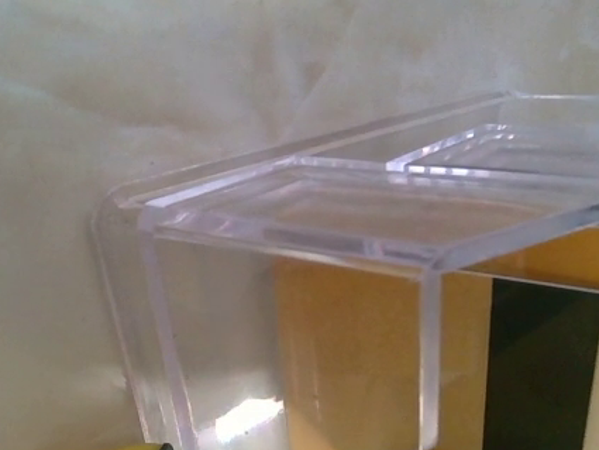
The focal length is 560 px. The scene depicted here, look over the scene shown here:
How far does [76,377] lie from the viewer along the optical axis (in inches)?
3.19

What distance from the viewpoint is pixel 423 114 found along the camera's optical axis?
114mm

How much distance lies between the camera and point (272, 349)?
0.104 m

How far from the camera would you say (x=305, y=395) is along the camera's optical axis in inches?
3.61

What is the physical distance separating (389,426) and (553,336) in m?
0.025

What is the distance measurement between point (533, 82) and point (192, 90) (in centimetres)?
8.7

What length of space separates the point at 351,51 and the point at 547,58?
0.199ft

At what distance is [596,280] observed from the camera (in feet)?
0.227

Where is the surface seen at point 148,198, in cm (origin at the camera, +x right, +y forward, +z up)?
(-2.3, 8.2, 0.4)

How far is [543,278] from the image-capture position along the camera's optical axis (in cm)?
7.2

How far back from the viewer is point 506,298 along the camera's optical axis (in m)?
0.075

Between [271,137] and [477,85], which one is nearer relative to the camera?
[271,137]

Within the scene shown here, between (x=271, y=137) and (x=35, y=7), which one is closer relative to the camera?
(x=35, y=7)

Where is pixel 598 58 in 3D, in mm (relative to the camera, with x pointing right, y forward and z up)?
(76, 148, 42)

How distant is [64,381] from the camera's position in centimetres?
8.0

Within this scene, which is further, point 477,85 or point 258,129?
point 477,85

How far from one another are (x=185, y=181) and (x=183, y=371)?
0.107 feet

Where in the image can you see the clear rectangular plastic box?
(292, 202)
